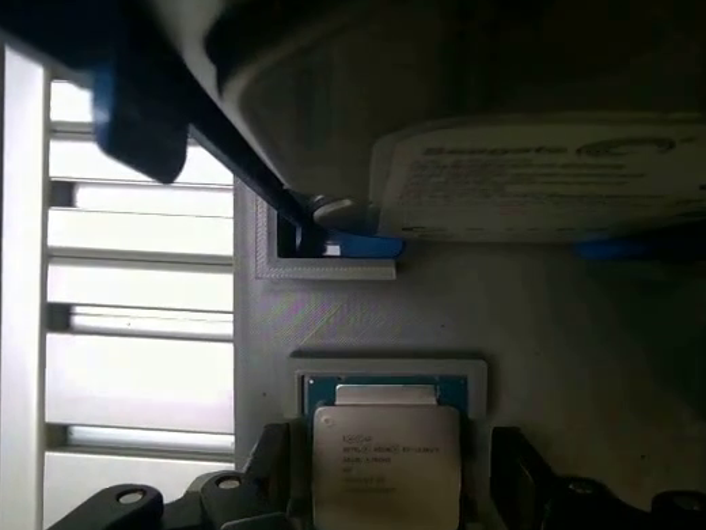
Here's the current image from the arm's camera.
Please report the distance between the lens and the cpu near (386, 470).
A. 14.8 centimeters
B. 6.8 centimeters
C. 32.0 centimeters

A

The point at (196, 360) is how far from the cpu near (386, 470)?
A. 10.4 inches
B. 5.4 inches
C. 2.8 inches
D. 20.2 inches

C

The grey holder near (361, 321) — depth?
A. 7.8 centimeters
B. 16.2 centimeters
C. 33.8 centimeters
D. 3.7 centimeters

B

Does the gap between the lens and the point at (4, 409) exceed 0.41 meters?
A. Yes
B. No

B

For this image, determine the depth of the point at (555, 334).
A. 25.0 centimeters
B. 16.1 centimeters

B

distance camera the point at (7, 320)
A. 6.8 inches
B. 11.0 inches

A

